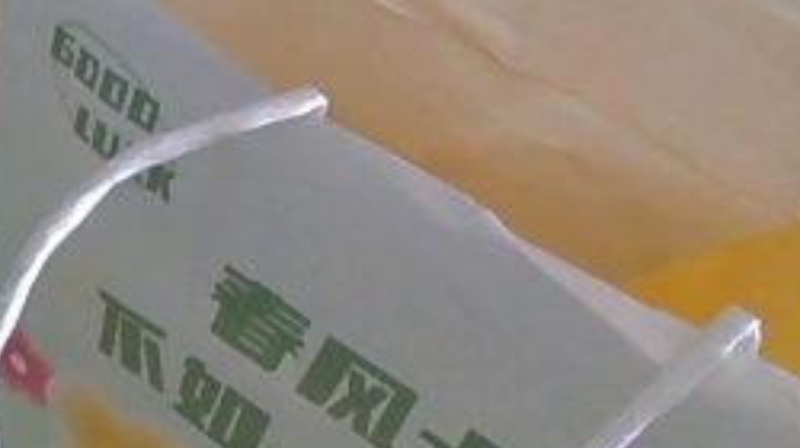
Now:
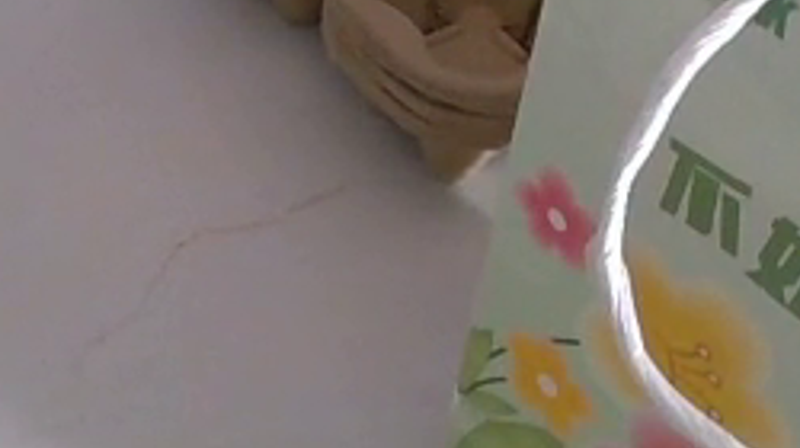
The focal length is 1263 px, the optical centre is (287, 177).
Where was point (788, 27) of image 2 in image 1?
[171, 192]
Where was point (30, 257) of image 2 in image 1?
out of view
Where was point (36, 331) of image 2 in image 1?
out of view
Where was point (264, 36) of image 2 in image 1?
out of view
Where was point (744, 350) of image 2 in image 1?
out of view
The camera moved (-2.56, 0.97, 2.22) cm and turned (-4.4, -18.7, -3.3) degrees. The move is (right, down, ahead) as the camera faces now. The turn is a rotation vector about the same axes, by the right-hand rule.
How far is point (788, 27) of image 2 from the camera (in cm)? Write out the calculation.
Match in image 1: (171, 192)
Lens distortion: small
Without the rotation = (171, 192) rotated by (4.4, 18.7, 3.3) degrees = (591, 99)
Disparity in x = 591 - 788 = -197 px
Pixels from centre = 591 - 287 = 304 px
Depth = (focal length · move right - pixels from centre · move ahead) / disparity = (1263 · (-2.56) - 304 · 2.22) / (-197) = (-3233.28 - 674.88) / (-197) = -3908.16 / (-197) = 19.8 cm
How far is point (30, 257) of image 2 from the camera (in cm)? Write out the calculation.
Match in image 1: out of view, so can't triangulate
Estimated depth ≈ 44.8 cm
